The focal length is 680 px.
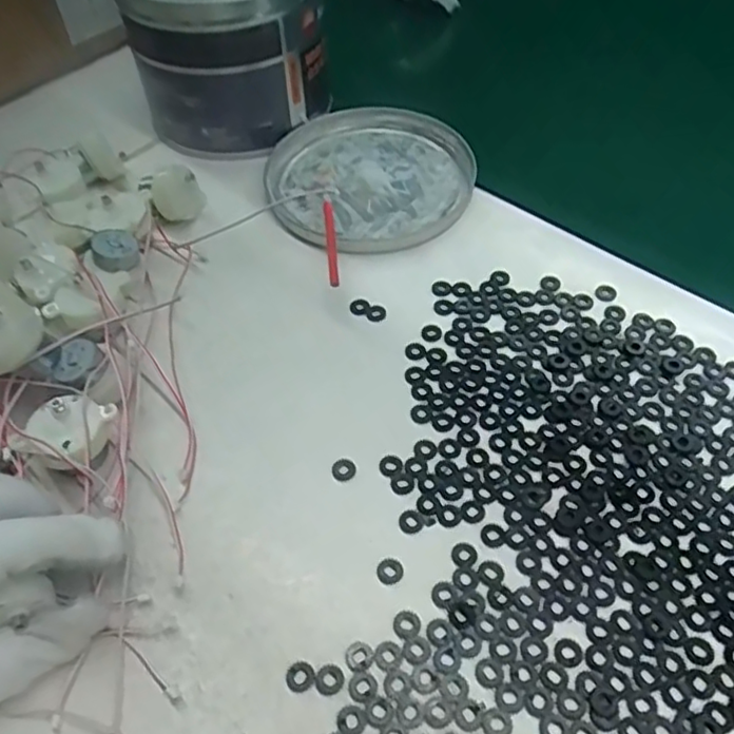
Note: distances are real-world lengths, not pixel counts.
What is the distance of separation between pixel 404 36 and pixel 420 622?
1.758 feet

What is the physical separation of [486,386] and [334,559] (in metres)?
0.113

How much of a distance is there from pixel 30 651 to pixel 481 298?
26.3cm

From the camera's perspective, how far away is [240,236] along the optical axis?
393mm

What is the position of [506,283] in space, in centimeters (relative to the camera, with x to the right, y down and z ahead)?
(7.7, -4.6, 37.7)

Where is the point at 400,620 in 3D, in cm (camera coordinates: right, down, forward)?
(1.3, 9.9, 26.7)

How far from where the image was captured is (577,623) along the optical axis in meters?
0.264

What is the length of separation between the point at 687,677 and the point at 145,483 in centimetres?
23.5

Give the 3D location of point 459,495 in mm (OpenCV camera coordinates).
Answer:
(41, 57, 301)

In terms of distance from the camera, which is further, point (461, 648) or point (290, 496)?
point (290, 496)

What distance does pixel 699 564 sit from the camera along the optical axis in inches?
10.92

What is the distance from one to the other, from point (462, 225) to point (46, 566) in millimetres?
280

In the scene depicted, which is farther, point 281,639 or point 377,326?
point 377,326

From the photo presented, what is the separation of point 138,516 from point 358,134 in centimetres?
29.7

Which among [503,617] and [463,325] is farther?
[463,325]

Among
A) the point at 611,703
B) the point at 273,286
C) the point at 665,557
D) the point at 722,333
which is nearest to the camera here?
the point at 611,703

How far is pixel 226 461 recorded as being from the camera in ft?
1.038

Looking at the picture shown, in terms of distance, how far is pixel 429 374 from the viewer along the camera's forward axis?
0.341 metres

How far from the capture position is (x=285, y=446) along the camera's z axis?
320mm

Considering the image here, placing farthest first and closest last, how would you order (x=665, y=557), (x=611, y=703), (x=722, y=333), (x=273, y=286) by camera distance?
(x=273, y=286) → (x=722, y=333) → (x=665, y=557) → (x=611, y=703)

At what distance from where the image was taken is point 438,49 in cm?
59.8

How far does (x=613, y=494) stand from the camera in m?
0.298

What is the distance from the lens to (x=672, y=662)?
0.255 metres
